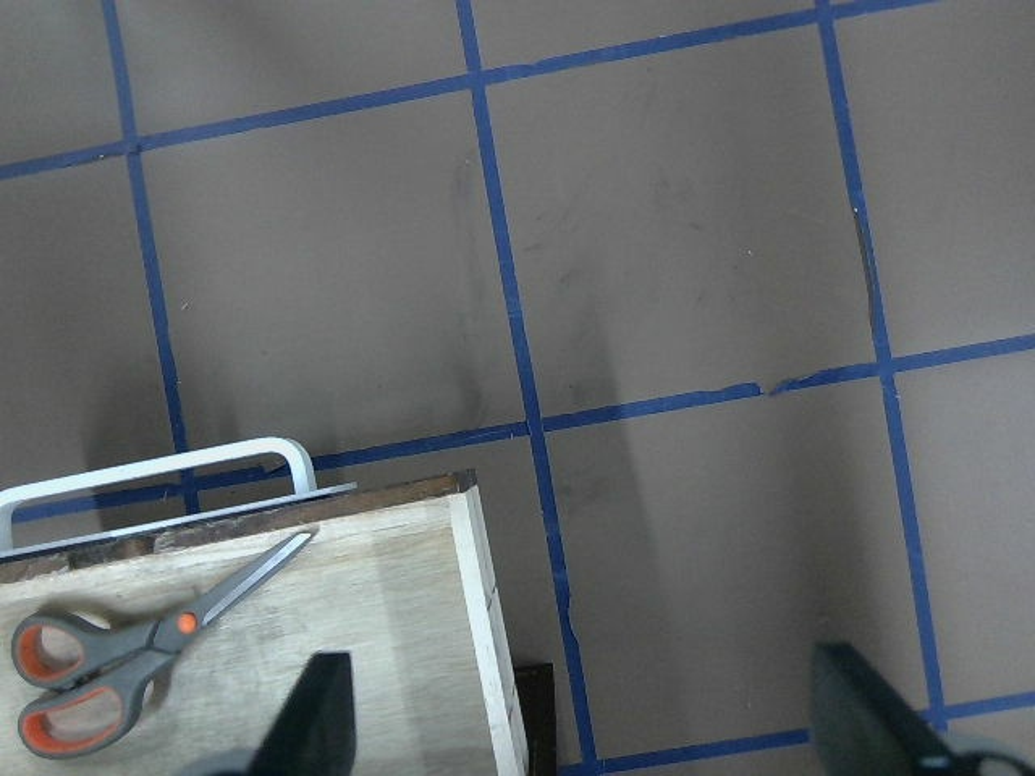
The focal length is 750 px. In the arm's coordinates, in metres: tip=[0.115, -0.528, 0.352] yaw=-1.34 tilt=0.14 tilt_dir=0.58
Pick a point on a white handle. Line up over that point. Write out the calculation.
White handle: pixel (299, 464)
Spot straight below the gripper: (565, 491)
Offset right in the image ~ -0.132 m
Offset up in the image ~ 0.030 m
Image right, in the arm's axes = (cos(yaw), sin(yaw)) = (cos(-1.34), sin(-1.34)) = (0.229, -0.973)
Image up, in the arm's axes = (-sin(yaw), cos(yaw)) = (0.973, 0.229)
Move = offset right * image right + offset up * image up = -0.132 * (0.229, -0.973) + 0.030 * (0.973, 0.229) = (-0.001, 0.135) m
New position = tip + move = (0.115, -0.528) + (-0.001, 0.135) = (0.114, -0.393) m
Length of the move = sqrt((-0.001)**2 + 0.135**2) = 0.135 m
Already lined up (within 0.02 m)? 0.135 >= 0.02, so no
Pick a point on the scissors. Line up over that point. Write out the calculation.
Scissors: pixel (99, 671)
Spot straight below the gripper: (565, 491)
Offset right in the image ~ -0.227 m
Offset up in the image ~ -0.068 m
Image right, in the arm's axes = (cos(yaw), sin(yaw)) = (cos(-1.34), sin(-1.34)) = (0.229, -0.973)
Image up, in the arm's axes = (-sin(yaw), cos(yaw)) = (0.973, 0.229)
Move = offset right * image right + offset up * image up = -0.227 * (0.229, -0.973) + (-0.068) * (0.973, 0.229) = (-0.118, 0.205) m
New position = tip + move = (0.115, -0.528) + (-0.118, 0.205) = (-0.003, -0.323) m
Length of the move = sqrt((-0.118)**2 + 0.205**2) = 0.237 m
Already lined up (within 0.02 m)? 0.237 >= 0.02, so no
